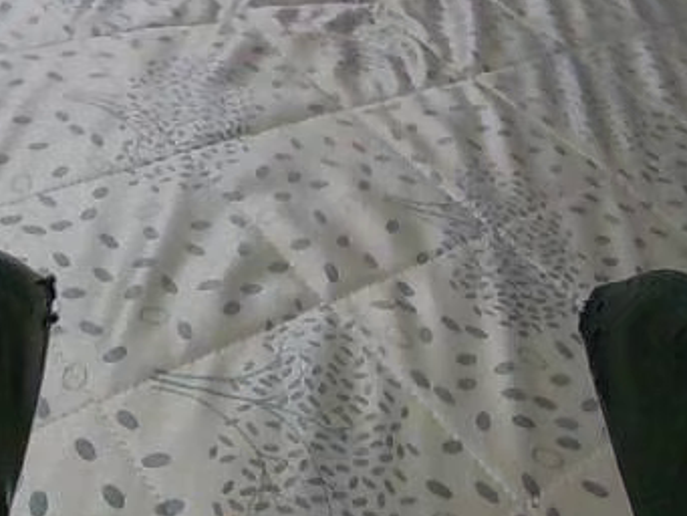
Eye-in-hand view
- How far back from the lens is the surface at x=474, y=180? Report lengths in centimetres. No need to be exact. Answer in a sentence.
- The surface at x=474, y=180 lies at roughly 41 cm from the camera.
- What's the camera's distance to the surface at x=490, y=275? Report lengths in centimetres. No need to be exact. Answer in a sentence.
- The camera is separated from the surface at x=490, y=275 by 36 cm.
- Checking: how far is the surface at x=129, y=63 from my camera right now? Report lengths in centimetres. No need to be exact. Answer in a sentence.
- Measured from the camera, the surface at x=129, y=63 is 40 cm away.
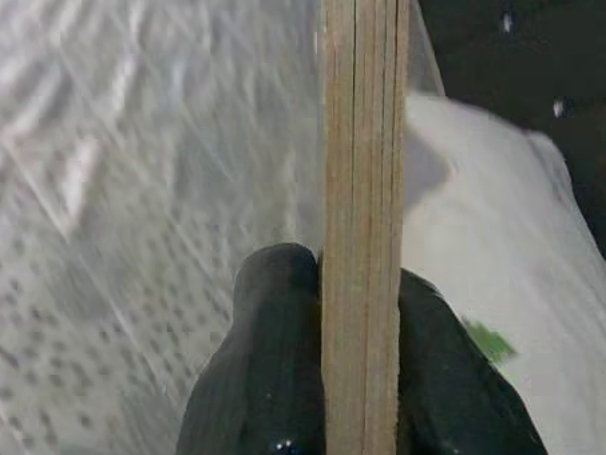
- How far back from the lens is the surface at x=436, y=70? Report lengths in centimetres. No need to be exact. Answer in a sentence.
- The surface at x=436, y=70 lies at roughly 116 cm from the camera.
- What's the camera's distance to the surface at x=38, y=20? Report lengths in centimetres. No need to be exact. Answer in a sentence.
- The camera is separated from the surface at x=38, y=20 by 53 cm.
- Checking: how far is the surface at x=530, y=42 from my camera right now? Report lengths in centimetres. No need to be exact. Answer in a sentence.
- Measured from the camera, the surface at x=530, y=42 is 96 cm away.
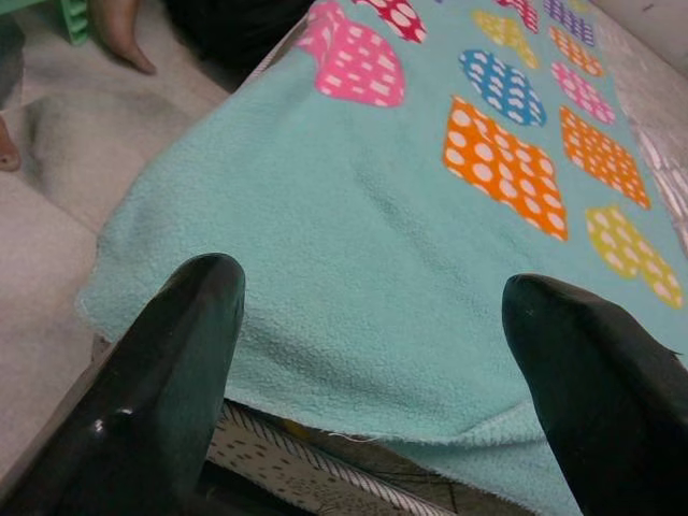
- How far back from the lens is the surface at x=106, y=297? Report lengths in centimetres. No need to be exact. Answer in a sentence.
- The surface at x=106, y=297 lies at roughly 20 cm from the camera.
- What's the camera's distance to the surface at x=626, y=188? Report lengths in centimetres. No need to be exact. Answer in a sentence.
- The camera is separated from the surface at x=626, y=188 by 54 cm.
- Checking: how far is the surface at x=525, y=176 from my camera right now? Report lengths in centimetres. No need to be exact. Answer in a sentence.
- Measured from the camera, the surface at x=525, y=176 is 42 cm away.
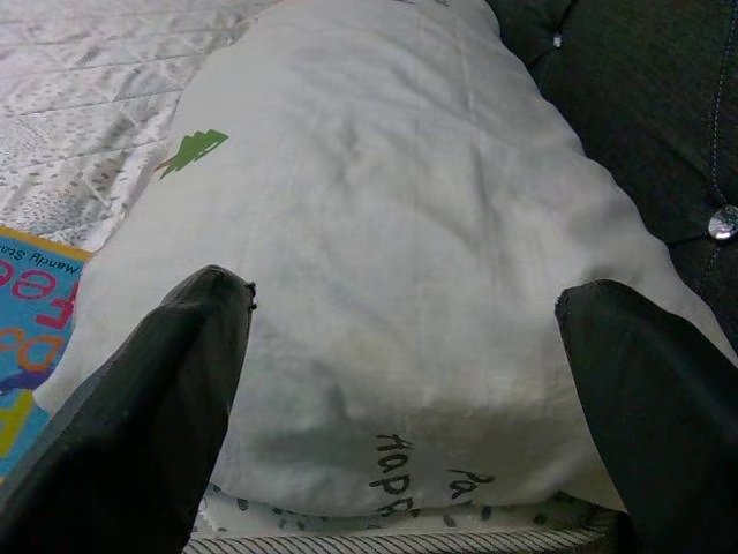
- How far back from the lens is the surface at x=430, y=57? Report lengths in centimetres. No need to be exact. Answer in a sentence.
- The surface at x=430, y=57 lies at roughly 32 cm from the camera.
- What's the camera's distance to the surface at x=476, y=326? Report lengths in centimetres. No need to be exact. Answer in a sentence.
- The camera is separated from the surface at x=476, y=326 by 19 cm.
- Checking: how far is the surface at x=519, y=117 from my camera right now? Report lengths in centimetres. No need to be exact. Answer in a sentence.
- Measured from the camera, the surface at x=519, y=117 is 29 cm away.
